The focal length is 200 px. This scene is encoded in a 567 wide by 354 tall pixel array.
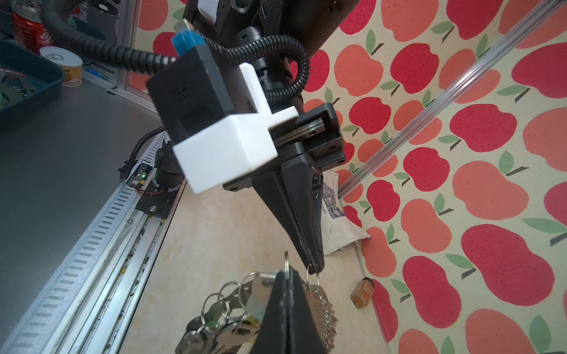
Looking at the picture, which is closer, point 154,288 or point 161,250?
point 154,288

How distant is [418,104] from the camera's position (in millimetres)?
803

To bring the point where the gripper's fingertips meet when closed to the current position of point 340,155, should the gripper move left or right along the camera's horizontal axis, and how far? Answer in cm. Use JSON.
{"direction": "right", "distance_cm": 4.9}

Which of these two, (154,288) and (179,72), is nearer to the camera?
(179,72)

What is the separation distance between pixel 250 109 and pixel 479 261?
0.778m

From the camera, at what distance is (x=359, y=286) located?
69.4cm

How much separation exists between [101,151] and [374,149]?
0.984 metres

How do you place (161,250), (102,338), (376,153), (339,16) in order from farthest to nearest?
(376,153)
(161,250)
(102,338)
(339,16)

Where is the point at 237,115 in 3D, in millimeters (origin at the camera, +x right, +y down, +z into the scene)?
(-17, -17, 68)

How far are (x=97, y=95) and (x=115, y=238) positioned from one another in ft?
1.447

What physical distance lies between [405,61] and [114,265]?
96.3 centimetres

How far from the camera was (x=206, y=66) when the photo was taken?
0.214ft

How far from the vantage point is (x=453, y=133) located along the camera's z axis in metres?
0.730

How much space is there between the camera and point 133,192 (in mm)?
480

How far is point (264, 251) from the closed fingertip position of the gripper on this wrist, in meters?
0.529

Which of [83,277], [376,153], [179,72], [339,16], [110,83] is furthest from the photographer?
[376,153]

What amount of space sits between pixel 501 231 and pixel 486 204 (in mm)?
75

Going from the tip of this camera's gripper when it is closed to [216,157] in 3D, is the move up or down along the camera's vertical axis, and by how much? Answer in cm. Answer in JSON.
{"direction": "up", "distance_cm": 5.4}

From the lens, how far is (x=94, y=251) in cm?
37.5

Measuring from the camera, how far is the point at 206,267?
0.471 meters

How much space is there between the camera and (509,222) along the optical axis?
53.5 centimetres

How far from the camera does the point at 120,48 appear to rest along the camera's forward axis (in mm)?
79

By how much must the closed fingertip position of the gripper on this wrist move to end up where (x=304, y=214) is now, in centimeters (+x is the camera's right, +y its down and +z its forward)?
(1.4, -2.0, 4.6)

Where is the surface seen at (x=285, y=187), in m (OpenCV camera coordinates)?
(0.000, 0.012, 0.141)

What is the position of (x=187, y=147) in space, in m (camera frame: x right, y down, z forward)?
(-0.036, -0.007, 0.073)

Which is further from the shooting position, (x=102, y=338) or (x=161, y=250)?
(x=161, y=250)

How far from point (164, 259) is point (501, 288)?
2.700ft
